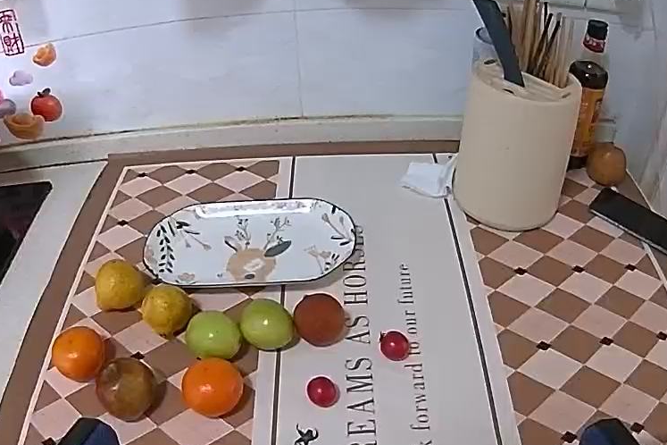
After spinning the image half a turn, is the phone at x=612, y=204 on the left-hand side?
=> yes
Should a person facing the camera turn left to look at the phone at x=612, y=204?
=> yes
